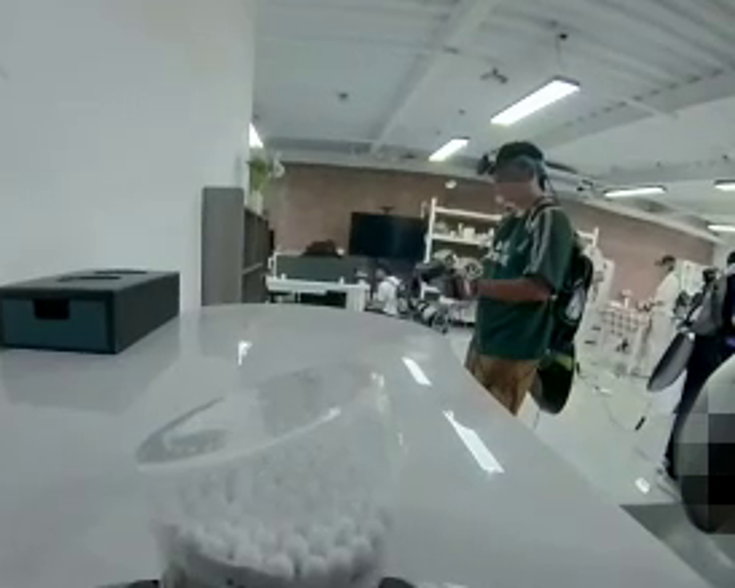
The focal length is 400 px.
Estimate the depth separation of the point at (561, 425) relative to the point at (218, 197). (Unit: m)
Answer: 1.66 m
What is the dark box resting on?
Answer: The dark box is on the white table.
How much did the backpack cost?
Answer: I can't tell the backpack's price from the photo.
I need to know if the container at (269, 562) is closer than 0.03 m to the camera. Yes or no?
Answer: No
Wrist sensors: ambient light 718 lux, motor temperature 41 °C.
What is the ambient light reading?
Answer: 718 lux
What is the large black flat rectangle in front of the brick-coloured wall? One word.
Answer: Screen
Does the point at (489, 216) appear closer to the camera than the point at (545, 567) in this picture? Yes or no?
Answer: No
How far into the scene is the point at (339, 162), counting from the camera in m?
Answer: 4.33 m
